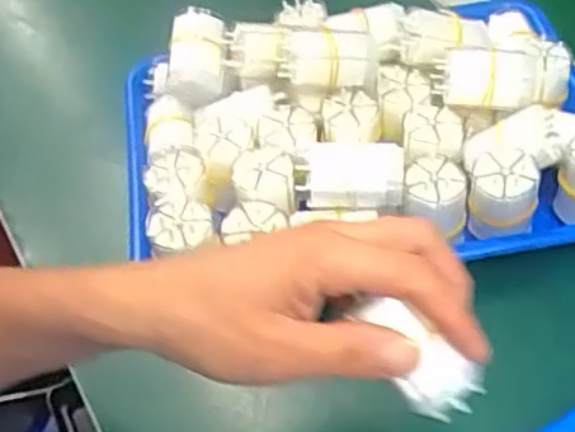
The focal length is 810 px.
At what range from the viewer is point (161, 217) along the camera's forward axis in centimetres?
47.8

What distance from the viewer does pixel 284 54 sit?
0.552 meters

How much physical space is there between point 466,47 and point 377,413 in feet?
0.805

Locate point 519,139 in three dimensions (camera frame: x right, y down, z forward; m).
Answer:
(0.149, -0.049, 0.512)

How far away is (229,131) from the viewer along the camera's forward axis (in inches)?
21.09

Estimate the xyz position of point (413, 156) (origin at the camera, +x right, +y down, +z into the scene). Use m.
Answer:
(0.078, -0.037, 0.501)

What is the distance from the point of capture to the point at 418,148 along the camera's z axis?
0.505m

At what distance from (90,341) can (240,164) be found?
6.93 inches

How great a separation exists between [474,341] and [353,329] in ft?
0.170

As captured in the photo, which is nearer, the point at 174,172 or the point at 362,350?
the point at 362,350

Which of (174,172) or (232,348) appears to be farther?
(174,172)

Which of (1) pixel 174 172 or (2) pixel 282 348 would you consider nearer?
(2) pixel 282 348

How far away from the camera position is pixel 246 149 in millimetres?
519

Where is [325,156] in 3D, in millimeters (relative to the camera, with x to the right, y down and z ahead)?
(24, -36, 498)

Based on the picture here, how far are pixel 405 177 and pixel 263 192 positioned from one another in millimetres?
86

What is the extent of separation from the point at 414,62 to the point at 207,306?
28.8 centimetres

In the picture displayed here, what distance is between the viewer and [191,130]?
574 mm

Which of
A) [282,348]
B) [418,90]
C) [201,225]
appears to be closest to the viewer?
[282,348]

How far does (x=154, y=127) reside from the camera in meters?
0.579

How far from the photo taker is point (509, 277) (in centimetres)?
50.9

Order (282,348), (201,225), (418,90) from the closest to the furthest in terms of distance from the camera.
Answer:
(282,348) → (201,225) → (418,90)

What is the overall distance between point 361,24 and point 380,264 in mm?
272

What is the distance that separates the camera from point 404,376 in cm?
33.9
